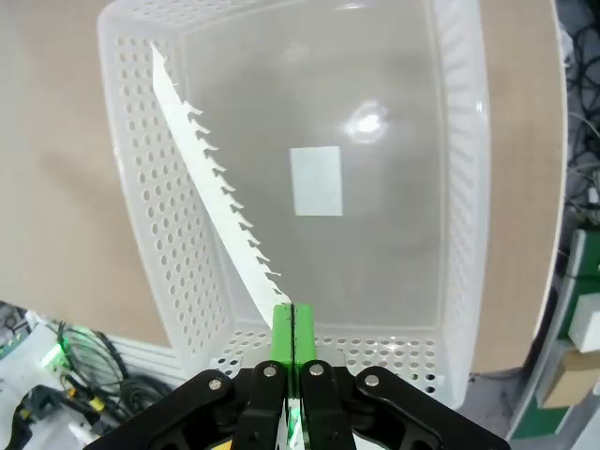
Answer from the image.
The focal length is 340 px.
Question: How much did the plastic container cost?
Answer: The photo can't tell me that.

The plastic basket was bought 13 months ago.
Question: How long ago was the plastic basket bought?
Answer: 13 months ago.

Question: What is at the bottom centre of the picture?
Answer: It is a black gripper with bright green fingertips.

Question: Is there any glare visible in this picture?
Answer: Yes, a bright spot of light reflects off the shiny surface in the upper middle area.

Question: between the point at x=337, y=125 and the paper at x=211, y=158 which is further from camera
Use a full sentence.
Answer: Checking the point at x=337, y=125 against the paper at x=211, y=158, the farther from the camera turns out to be the paper at x=211, y=158.

